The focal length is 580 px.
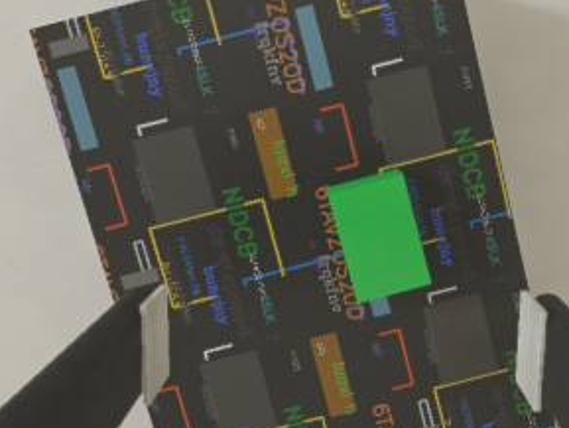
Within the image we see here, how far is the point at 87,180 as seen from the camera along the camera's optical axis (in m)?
0.178

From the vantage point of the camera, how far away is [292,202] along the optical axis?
174mm

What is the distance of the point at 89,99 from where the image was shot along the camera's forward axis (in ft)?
0.568

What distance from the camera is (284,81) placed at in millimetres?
168

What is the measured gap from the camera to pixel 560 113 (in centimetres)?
22.5

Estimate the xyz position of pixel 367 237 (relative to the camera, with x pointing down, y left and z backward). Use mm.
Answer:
(6, -23, -161)

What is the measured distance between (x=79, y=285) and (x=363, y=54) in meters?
0.157

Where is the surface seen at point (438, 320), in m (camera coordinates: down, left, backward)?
(0.033, -0.047, -0.178)

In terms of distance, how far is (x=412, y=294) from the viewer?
17.7 cm

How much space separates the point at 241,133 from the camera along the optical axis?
0.563 feet

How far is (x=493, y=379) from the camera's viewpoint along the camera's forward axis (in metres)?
0.180
